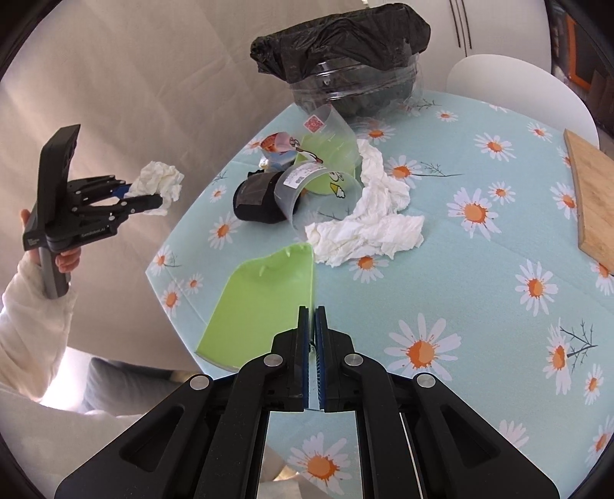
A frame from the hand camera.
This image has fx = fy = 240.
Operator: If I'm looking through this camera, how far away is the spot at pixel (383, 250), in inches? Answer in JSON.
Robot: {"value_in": 8.4}
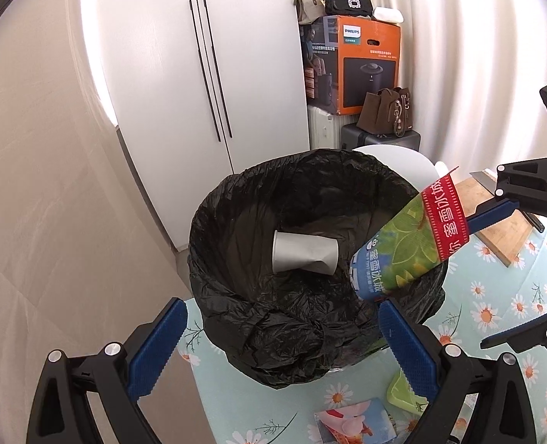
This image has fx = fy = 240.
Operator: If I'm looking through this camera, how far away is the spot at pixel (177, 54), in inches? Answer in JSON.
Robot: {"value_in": 32.3}
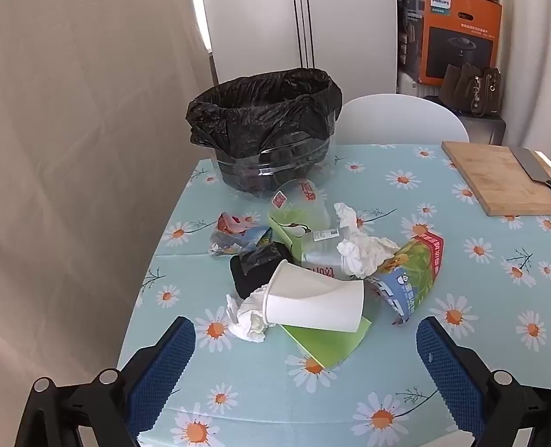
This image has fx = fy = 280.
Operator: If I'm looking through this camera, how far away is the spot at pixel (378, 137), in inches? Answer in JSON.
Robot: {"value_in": 26.3}
